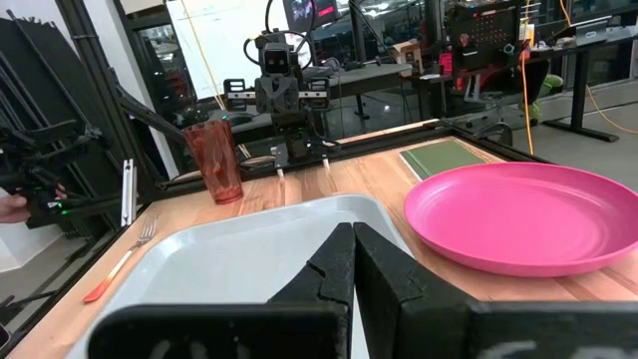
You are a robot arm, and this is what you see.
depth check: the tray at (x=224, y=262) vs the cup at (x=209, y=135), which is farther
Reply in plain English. The cup lies farther out.
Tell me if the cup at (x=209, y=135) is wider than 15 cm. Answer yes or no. No.
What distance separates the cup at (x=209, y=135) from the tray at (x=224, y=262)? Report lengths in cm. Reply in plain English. They're about 25.8 cm apart.
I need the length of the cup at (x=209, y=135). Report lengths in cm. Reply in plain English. That's around 16.2 cm.
